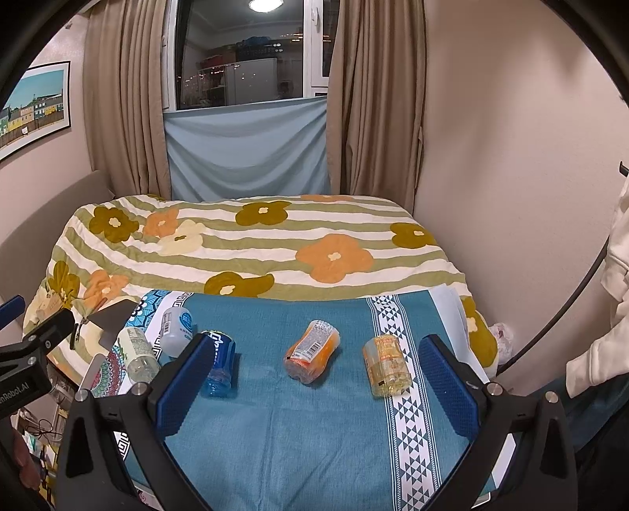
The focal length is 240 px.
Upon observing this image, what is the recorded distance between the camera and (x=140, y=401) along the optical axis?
54 mm

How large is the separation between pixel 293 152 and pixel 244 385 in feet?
4.715

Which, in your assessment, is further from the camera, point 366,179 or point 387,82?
point 366,179

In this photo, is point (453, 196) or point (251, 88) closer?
point (453, 196)

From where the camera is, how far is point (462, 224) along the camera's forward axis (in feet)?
3.173

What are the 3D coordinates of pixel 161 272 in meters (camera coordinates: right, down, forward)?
(-0.619, 0.017, 0.832)

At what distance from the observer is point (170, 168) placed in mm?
1358

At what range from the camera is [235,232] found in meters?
1.029

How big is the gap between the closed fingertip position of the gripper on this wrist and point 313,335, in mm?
233

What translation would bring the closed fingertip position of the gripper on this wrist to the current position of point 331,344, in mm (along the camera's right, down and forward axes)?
(22, 78, 224)

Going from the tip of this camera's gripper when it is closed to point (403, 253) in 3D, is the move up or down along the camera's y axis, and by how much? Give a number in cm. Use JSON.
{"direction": "up", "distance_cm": 9.4}

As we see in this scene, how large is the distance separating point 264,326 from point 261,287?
0.347m

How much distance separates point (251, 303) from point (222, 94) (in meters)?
1.445

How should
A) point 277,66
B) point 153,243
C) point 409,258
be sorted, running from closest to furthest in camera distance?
point 409,258
point 153,243
point 277,66

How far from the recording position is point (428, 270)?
0.786 meters

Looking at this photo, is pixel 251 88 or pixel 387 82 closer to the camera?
pixel 387 82

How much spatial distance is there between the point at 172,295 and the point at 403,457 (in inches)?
21.59

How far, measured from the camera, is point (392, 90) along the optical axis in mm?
1089

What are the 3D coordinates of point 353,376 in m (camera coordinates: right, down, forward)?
(0.059, 0.171, 0.353)

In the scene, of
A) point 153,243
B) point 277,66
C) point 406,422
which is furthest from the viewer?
point 277,66

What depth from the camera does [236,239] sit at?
99.2cm

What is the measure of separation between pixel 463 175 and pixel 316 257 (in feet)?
2.560

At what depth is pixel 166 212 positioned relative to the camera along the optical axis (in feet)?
3.825

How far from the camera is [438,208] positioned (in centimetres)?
115.6

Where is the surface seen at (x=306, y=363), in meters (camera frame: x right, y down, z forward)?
(-0.012, 0.131, 0.314)

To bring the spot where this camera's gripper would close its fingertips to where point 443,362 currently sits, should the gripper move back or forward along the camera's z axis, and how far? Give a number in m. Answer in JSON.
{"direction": "back", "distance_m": 0.046}

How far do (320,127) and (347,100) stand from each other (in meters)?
0.258
